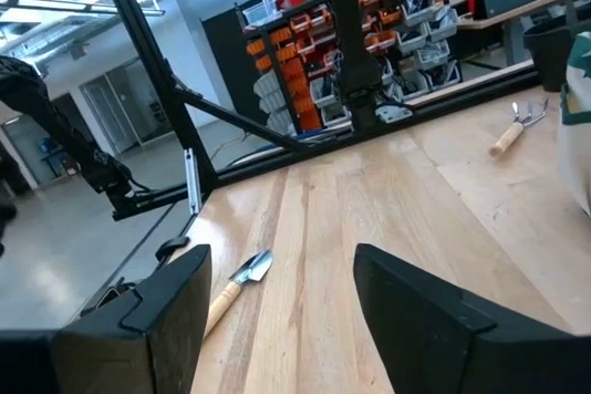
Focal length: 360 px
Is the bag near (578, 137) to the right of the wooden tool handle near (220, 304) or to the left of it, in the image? Right
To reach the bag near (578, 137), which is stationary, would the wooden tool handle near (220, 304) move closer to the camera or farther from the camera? Closer
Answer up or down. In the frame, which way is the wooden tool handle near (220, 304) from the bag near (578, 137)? Down
